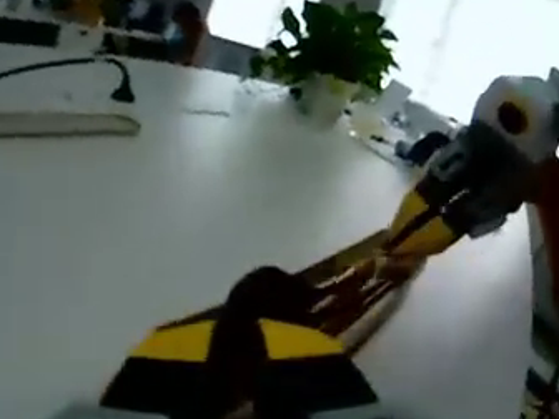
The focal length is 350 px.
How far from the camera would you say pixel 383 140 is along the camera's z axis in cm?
100.3

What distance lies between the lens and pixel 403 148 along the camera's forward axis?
81.7 centimetres

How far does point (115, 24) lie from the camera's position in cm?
257.0

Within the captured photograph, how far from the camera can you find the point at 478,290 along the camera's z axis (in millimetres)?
300

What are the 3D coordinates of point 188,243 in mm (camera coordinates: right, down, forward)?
(-59, 23, 222)

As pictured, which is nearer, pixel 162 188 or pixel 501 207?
pixel 501 207

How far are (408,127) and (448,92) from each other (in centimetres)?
94.5

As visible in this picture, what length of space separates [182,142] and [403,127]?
1.48 m

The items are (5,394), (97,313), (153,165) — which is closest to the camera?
(5,394)

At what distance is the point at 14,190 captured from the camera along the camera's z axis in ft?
0.62

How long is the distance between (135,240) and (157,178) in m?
0.10

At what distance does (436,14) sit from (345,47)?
193.0cm

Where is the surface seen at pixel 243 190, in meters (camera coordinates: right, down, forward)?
(-0.034, -0.018, 0.331)

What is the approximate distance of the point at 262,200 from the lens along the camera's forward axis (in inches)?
12.78

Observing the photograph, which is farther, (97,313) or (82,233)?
(82,233)

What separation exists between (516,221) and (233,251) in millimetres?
737

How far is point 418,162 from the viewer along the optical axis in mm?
785

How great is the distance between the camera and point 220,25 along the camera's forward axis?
375.2 centimetres

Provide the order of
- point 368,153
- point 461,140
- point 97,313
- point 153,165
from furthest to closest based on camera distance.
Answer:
point 368,153 > point 153,165 > point 461,140 > point 97,313

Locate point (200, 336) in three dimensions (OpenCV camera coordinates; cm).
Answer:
(-2.4, 4.0, 10.2)

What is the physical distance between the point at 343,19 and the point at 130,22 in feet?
9.12

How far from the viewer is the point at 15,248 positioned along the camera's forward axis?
14.9 centimetres
